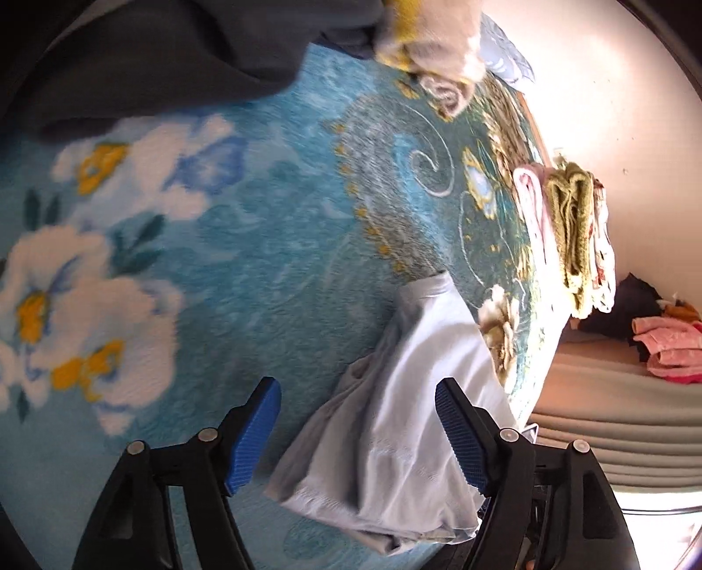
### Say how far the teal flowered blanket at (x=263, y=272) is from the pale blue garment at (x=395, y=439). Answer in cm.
11.0

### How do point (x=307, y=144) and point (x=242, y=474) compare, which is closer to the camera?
point (x=242, y=474)

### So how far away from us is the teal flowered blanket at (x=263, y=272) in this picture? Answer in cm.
12.4

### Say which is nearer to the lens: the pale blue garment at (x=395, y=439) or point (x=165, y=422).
point (x=165, y=422)

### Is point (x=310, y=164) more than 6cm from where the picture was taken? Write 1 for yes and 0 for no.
1

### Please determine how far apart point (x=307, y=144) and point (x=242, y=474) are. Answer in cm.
16.2

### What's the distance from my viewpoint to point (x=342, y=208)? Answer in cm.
15.1

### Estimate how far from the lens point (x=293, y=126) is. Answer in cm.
12.9

